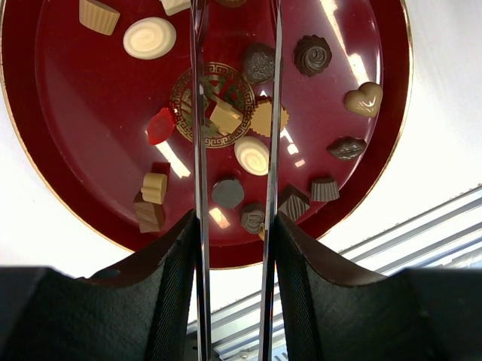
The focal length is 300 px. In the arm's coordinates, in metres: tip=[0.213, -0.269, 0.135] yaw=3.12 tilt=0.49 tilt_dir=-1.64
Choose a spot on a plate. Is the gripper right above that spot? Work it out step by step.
Plate: pixel (84, 99)
Spot straight below the gripper: (232, 153)
Offset right in the picture ≈ -0.120 m
Offset up in the picture ≈ 0.044 m
Picture right, in the arm's axes = (cos(yaw), sin(yaw)) = (cos(3.12), sin(3.12)) = (-1.000, 0.022)
Picture up, in the arm's axes = (-sin(yaw), cos(yaw)) = (-0.022, -1.000)
Move = offset right × picture right + offset up × picture up = -0.120 × (-1.000, 0.022) + 0.044 × (-0.022, -1.000) = (0.119, -0.047) m
Target = tip + move = (0.213, -0.269) + (0.119, -0.047) = (0.332, -0.316) m
Length of the move = √(0.119² + (-0.047)²) = 0.128 m
Lined up (within 0.02 m)? 0.128 ≥ 0.02, so no
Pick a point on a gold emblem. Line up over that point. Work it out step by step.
Gold emblem: pixel (227, 86)
Spot straight below the gripper: (232, 153)
Offset right in the picture ≈ -0.004 m
Offset up in the picture ≈ 0.055 m
Picture right, in the arm's axes = (cos(yaw), sin(yaw)) = (cos(3.12), sin(3.12)) = (-1.000, 0.022)
Picture up, in the arm's axes = (-sin(yaw), cos(yaw)) = (-0.022, -1.000)
Move = offset right × picture right + offset up × picture up = -0.004 × (-1.000, 0.022) + 0.055 × (-0.022, -1.000) = (0.003, -0.055) m
Target = tip + move = (0.213, -0.269) + (0.003, -0.055) = (0.216, -0.324) m
Length of the move = √(0.003² + (-0.055)²) = 0.055 m
Lined up before the move (within 0.02 m)? 0.055 ≥ 0.02, so no
